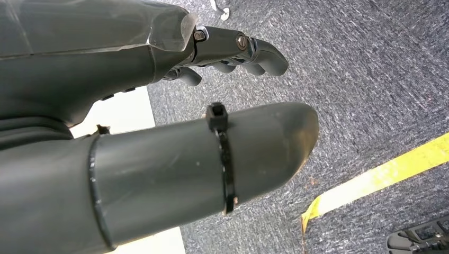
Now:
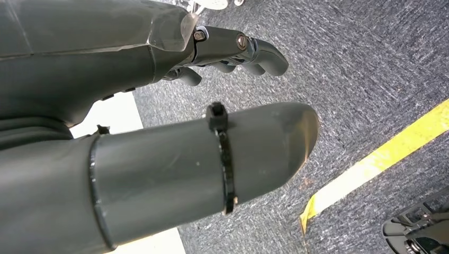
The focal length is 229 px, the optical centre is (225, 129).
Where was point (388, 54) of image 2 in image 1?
[424, 59]
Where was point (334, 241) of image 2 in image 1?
[333, 244]
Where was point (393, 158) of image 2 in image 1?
[410, 170]
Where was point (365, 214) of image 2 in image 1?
[370, 223]
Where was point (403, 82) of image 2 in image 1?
[435, 92]
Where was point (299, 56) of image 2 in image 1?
[323, 50]
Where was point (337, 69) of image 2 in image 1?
[362, 69]
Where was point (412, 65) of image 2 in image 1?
[448, 74]
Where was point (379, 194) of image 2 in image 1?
[388, 205]
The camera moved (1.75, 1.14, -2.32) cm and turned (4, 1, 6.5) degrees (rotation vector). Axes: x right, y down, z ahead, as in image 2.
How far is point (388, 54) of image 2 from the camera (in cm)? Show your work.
Same point in image 1: (424, 59)
Lens distortion: small
With the camera's turn undone = (424, 59) rotated by (-4, -1, -6.5) degrees = (405, 56)
Parallax in x = 405 - 388 = 17 px
Pixels from centre = 405 - 225 = 180 px
Depth = (focal length · move right - pixels from centre · move ahead) / parallax = (229 · 1.75 - 180 · (-2.32)) / 17 = (400.75 - (-417.6)) / 17 = 818.35 / 17 = 48.1 cm
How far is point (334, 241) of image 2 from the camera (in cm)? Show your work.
Same point in image 1: (333, 244)
Lens distortion: small
With the camera's turn undone = (333, 244) rotated by (-4, -1, -6.5) degrees = (346, 250)
Parallax in x = 346 - 334 = 12 px
Pixels from centre = 346 - 225 = 121 px
Depth = (focal length · move right - pixels from centre · move ahead) / parallax = (229 · 1.75 - 121 · (-2.32)) / 12 = (400.75 - (-280.72)) / 12 = 681.47 / 12 = 56.8 cm
